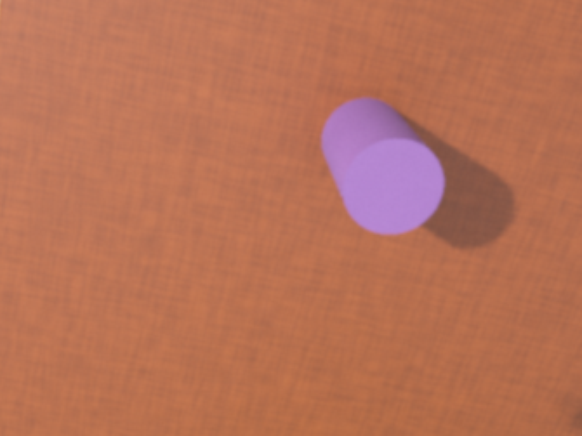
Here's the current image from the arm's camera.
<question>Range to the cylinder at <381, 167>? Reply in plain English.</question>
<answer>I'd estimate 0.305 metres.</answer>
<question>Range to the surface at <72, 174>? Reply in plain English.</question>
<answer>I'd estimate 0.366 metres.</answer>
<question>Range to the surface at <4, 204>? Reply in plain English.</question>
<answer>I'd estimate 0.368 metres.</answer>
